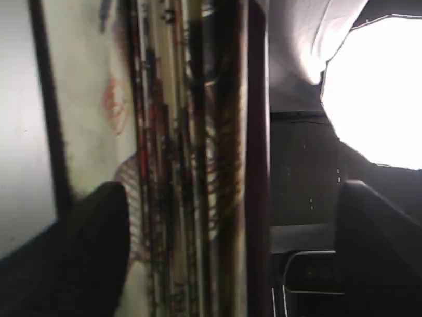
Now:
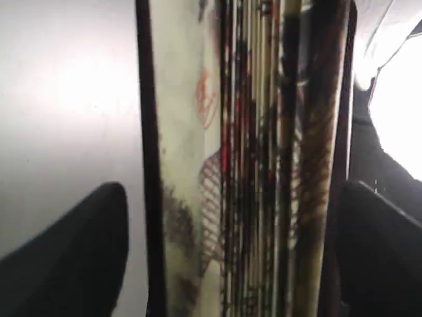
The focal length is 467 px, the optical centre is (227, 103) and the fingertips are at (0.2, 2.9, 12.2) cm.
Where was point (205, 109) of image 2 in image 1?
[116, 115]
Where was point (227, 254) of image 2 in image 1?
[153, 255]
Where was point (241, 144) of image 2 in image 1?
[157, 147]
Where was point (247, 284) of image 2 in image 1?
[173, 281]
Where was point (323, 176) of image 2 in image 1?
[237, 167]
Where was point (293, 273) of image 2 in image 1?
[217, 263]
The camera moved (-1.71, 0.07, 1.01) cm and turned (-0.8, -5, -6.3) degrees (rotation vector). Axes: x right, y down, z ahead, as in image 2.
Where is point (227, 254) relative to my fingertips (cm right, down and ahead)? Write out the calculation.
Same point in image 1: (153, 255)
Lens distortion: small
With the camera's turn undone = (153, 255) rotated by (0.8, 5, 6.3) degrees = (179, 239)
Parallax in x = 179 − 227 = -48 px
Pixels from centre = 179 − 227 = -48 px
Depth = (focal length × move right − pixels from centre × move ahead) / parallax = (467 × (-1.71) − (-48) × 1.01) / (-48) = (-798.57 − (-48.48)) / (-48) = -750.09 / (-48) = 15.6 cm
Right of the camera = (x − centre x) × depth / focal length = (227 − 227) × 15.6 / 467 = 0.0 cm
Down from the camera = (y − centre y) × depth / focal length = (254 − 103) × 15.6 / 467 = 5.0 cm
From the fingertips = (right, down, depth) − fingertips = (0.0, 5.0, 15.6) − (0.2, 2.9, 12.2) = (-0.2, 2.1, 3.4) cm
Between the fingers? no
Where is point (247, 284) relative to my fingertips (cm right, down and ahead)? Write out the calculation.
Same point in image 1: (173, 281)
Lens distortion: small
With the camera's turn undone = (173, 281) rotated by (0.8, 5, 6.3) degrees = (196, 268)
Parallax in x = 196 − 247 = -51 px
Pixels from centre = 196 − 227 = -31 px
Depth = (focal length × move right − pixels from centre × move ahead) / parallax = (467 × (-1.71) − (-31) × 1.01) / (-51) = (-798.57 − (-31.31)) / (-51) = -767.26 / (-51) = 15.0 cm
Right of the camera = (x − centre x) × depth / focal length = (247 − 227) × 15.0 / 467 = 0.6 cm
Down from the camera = (y − centre y) × depth / focal length = (284 − 103) × 15.0 / 467 = 5.8 cm
From the fingertips = (right, down, depth) − fingertips = (0.6, 5.8, 15.0) − (0.2, 2.9, 12.2) = (0.4, 2.9, 2.8) cm
Between the fingers? no
